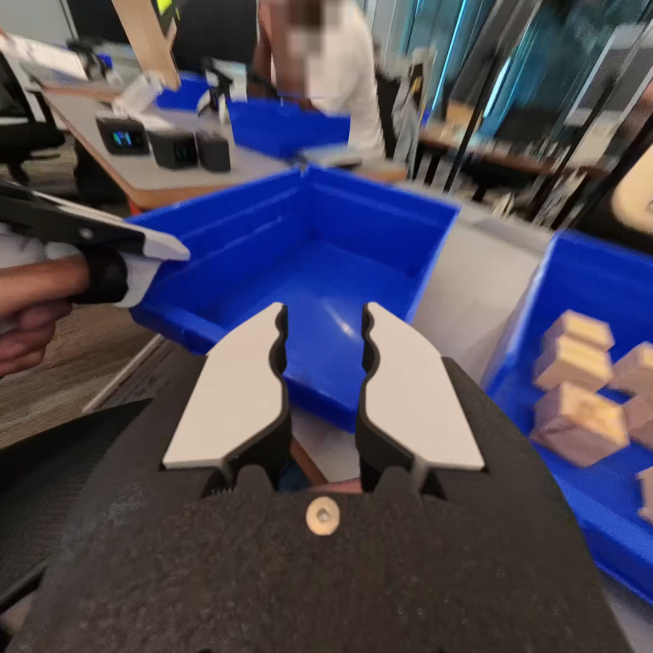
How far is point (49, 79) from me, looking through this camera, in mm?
1182 mm

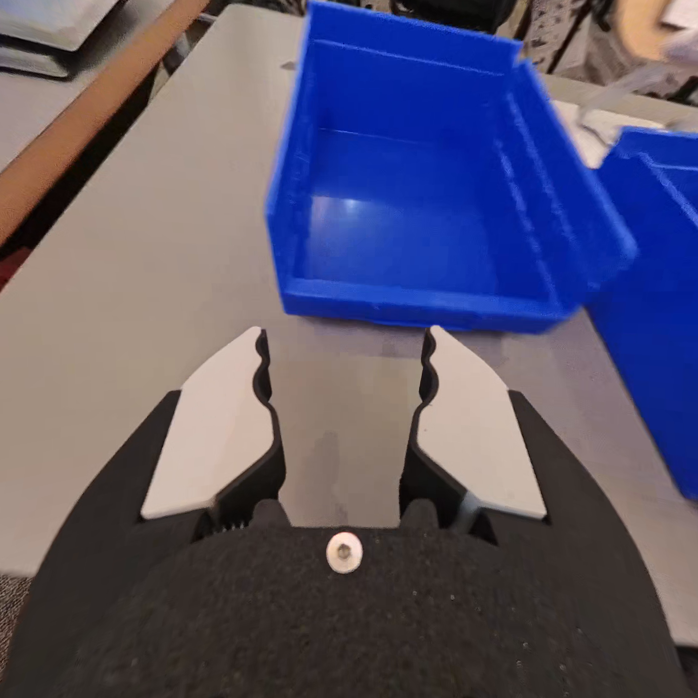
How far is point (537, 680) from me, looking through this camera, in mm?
37 mm

